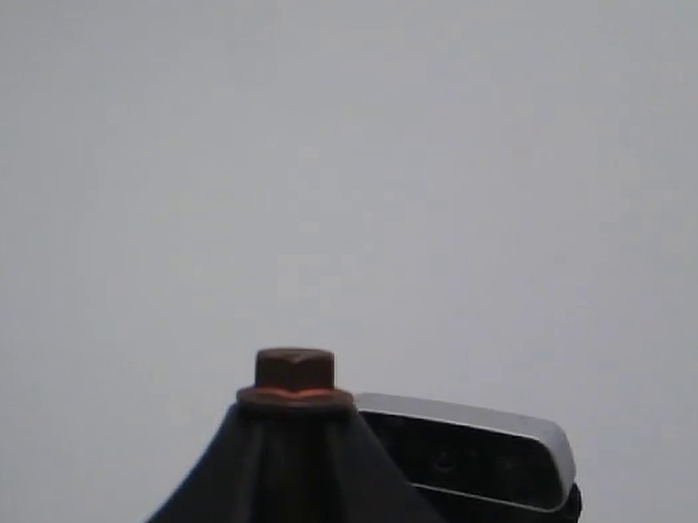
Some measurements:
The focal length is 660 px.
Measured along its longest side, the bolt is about 13 mm.
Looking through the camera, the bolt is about 108 mm away.
